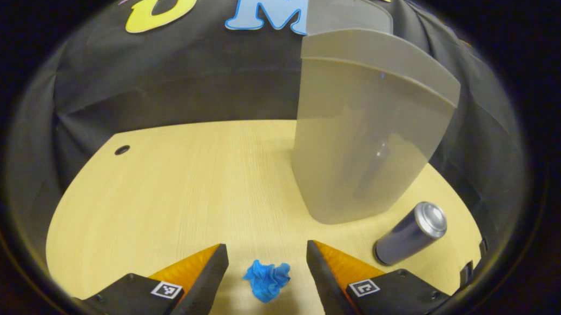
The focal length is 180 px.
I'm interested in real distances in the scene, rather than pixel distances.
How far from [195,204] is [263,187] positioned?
0.124 m

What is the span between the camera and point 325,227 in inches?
9.57

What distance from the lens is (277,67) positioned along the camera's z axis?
0.428m

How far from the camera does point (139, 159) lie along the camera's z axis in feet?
1.071

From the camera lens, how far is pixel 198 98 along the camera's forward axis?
1.457 feet

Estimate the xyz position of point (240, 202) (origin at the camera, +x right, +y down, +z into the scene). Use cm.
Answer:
(-6.5, 8.3, 26.8)

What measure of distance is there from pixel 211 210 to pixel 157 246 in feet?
0.366

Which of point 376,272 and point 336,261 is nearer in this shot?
point 376,272

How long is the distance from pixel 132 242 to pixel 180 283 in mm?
209

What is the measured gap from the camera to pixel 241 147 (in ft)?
1.314

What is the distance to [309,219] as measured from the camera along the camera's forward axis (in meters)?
0.254

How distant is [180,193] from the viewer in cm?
26.4

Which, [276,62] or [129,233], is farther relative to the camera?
[276,62]

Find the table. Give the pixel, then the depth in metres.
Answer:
(179, 188), 0.273 metres

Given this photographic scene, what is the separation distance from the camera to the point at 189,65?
1.209ft

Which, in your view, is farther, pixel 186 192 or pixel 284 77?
pixel 284 77

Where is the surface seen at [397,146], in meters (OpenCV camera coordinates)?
(0.118, -0.016, 0.145)

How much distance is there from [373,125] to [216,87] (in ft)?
1.459
